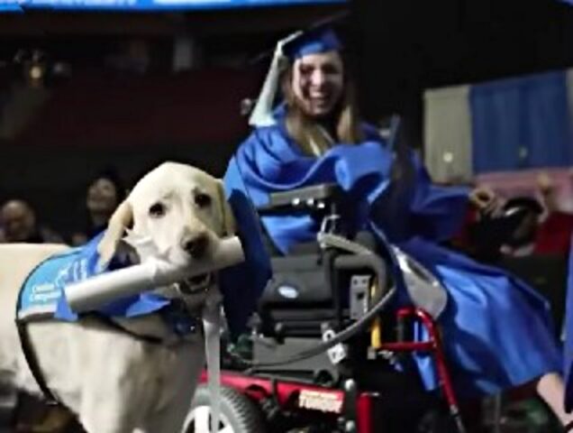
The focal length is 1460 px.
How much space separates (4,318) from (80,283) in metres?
0.80

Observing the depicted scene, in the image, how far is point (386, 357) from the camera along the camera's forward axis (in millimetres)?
6324

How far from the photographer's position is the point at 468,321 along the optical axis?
20.6 ft

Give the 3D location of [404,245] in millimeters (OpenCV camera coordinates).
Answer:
(529, 132, 6582)

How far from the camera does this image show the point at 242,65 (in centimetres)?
1103

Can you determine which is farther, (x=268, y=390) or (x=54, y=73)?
(x=54, y=73)

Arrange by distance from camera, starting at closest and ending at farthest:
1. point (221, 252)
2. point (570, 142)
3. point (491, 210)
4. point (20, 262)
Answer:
point (221, 252) → point (20, 262) → point (491, 210) → point (570, 142)

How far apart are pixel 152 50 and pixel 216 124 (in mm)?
897

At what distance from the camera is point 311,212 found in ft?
21.2

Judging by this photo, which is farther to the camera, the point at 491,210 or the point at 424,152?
the point at 424,152

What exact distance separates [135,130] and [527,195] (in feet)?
10.8

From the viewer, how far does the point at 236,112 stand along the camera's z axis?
1079cm

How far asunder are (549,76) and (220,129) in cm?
253

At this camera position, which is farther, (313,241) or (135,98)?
(135,98)

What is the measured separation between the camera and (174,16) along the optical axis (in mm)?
11039

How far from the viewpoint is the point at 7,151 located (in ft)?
38.0

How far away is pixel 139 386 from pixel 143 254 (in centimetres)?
51

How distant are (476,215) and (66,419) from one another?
9.08 ft

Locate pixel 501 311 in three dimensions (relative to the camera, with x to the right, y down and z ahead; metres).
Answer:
(0.93, 0.41, 6.36)

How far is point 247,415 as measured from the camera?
21.0 feet

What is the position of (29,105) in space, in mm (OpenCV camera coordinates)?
(-2024, -868, 11508)

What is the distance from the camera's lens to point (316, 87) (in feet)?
22.5

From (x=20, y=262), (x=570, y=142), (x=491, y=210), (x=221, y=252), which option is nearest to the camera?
(x=221, y=252)
